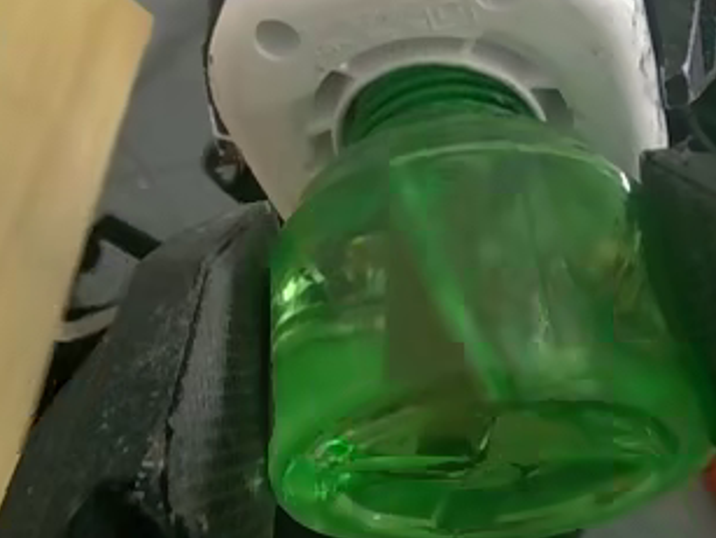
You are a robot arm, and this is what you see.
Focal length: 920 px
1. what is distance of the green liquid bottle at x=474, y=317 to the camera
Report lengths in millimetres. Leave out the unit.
83
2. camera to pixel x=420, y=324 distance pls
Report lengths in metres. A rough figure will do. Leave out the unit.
0.08
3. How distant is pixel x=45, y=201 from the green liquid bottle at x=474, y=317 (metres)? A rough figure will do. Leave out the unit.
0.35
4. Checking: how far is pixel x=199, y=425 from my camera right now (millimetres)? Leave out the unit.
71
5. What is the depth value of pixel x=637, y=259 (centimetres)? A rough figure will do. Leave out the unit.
9
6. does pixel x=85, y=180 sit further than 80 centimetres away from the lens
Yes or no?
No.
